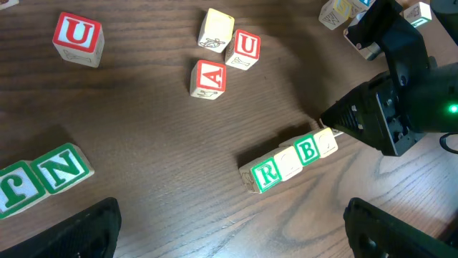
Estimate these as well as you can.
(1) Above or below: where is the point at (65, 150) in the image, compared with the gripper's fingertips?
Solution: In the image, the point at (65, 150) is above the gripper's fingertips.
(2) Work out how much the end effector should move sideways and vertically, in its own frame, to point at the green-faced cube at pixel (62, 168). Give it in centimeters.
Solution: To line the gripper up with the green-faced cube at pixel (62, 168) in its own frame, it should move 12.6 centimeters to the left and 3.0 centimeters down.
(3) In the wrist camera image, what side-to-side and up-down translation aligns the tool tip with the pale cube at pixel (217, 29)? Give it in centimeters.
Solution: Just 1.4 centimeters to the left and 5.9 centimeters up.
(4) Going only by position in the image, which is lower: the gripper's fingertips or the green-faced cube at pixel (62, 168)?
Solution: The gripper's fingertips are lower in the image.
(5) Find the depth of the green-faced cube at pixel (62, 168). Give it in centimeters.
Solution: I'd estimate 17.4 centimeters.
